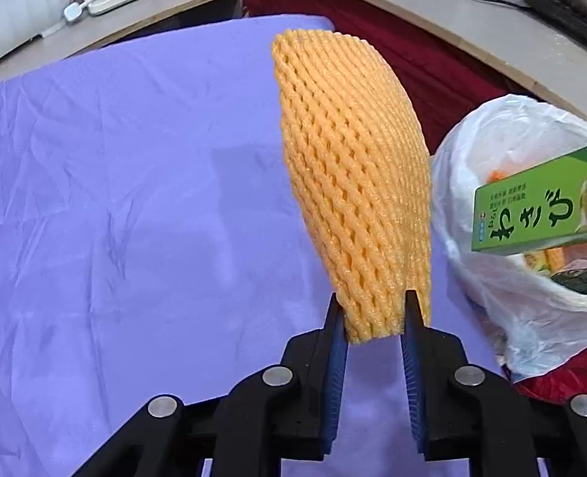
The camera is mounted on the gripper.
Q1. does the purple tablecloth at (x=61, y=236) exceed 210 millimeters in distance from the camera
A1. yes

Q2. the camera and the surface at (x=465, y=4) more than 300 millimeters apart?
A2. yes

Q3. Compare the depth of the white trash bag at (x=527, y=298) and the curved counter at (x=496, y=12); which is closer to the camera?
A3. The closer one is the white trash bag.

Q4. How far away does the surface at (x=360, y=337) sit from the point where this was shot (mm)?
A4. It's 111 millimeters away.

